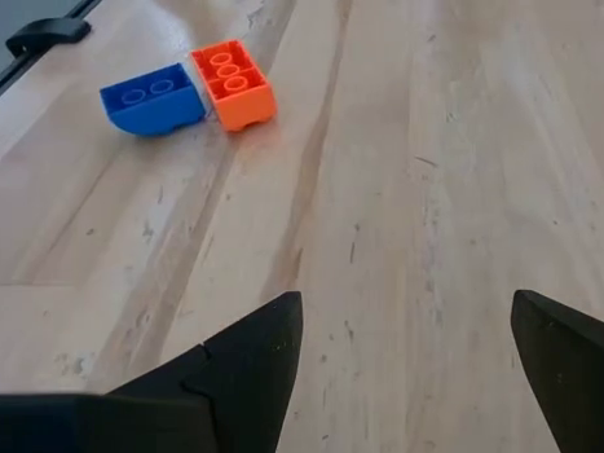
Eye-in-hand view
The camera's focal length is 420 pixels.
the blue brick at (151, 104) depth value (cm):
22.6
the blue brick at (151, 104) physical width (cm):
4.7
